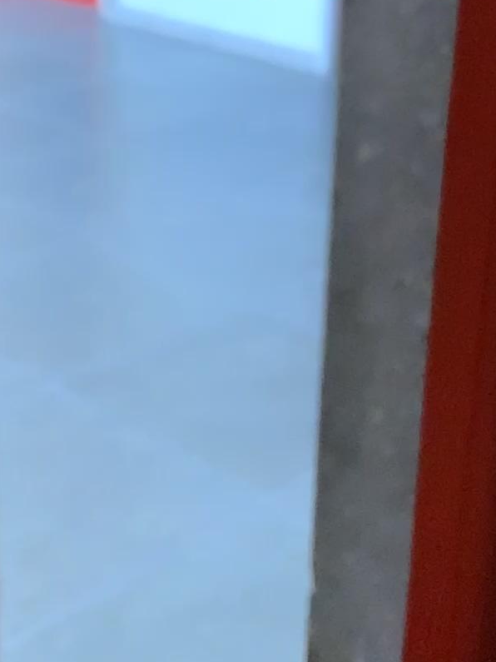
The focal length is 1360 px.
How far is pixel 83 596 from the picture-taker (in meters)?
2.48

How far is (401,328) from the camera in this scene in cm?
45

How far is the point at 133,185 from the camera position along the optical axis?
457 centimetres

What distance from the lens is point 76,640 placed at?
2.36m

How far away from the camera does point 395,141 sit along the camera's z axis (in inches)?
16.8

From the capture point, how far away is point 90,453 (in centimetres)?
293

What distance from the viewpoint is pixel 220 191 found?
14.6 ft

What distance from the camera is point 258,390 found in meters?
3.22

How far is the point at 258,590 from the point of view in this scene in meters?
2.52
